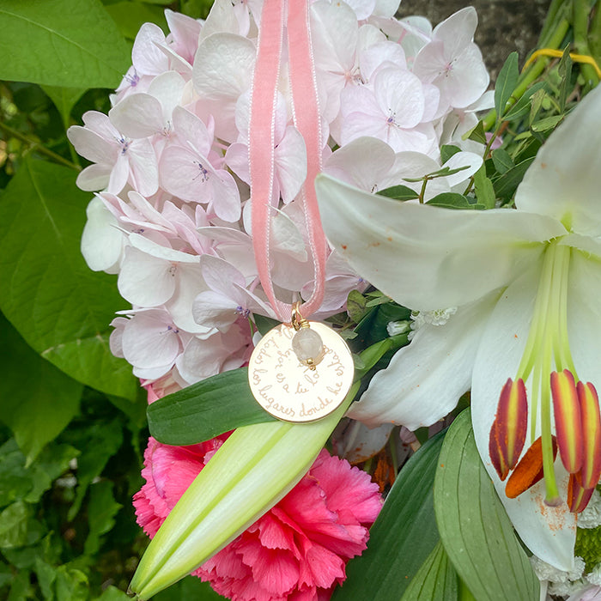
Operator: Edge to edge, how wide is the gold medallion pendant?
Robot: Around 30 mm.
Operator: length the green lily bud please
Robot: Around 86 mm.
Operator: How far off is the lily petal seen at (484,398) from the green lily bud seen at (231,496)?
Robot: Around 78 mm.
